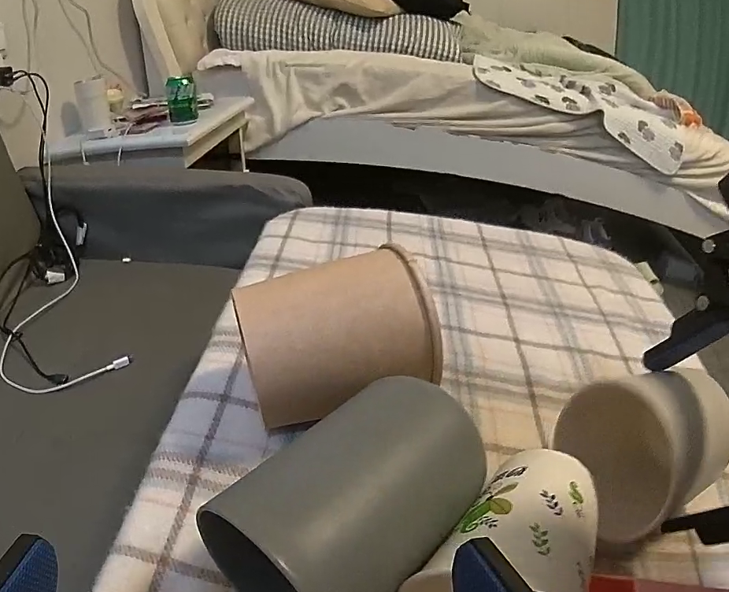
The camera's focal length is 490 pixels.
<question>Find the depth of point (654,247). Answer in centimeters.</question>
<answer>In camera coordinates, point (654,247) has a depth of 173.7 centimeters.</answer>
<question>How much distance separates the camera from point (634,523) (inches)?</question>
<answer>From the lens, point (634,523) is about 6.8 inches away.</answer>
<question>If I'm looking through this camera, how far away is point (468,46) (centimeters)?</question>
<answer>The depth of point (468,46) is 169.1 centimeters.</answer>
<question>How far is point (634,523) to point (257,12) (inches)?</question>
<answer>Straight-line distance, point (634,523) to point (257,12): 68.0 inches.</answer>
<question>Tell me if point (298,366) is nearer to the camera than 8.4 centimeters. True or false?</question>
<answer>False</answer>
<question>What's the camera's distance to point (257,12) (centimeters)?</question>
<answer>Looking through the camera, point (257,12) is about 144.8 centimeters away.</answer>
